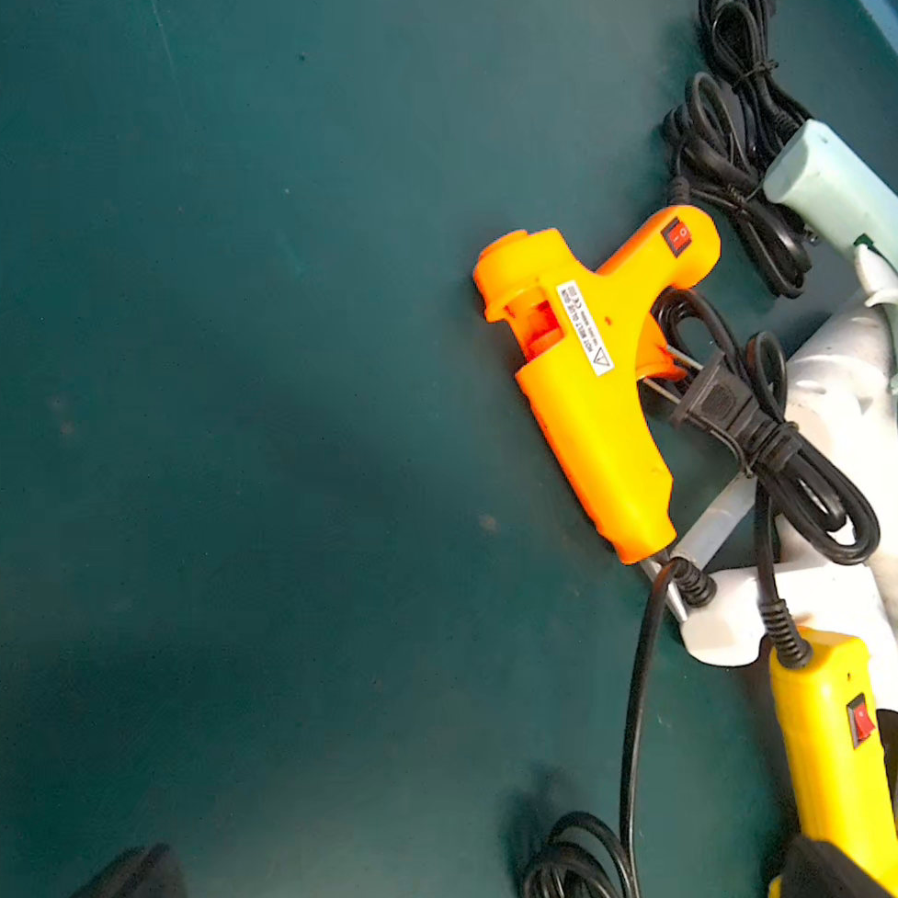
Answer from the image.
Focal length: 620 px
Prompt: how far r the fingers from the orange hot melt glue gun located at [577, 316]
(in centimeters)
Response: Approximately 12.9 cm.

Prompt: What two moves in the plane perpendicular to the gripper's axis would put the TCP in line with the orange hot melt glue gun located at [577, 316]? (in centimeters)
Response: Right by 2.5 cm, up by 4.9 cm.

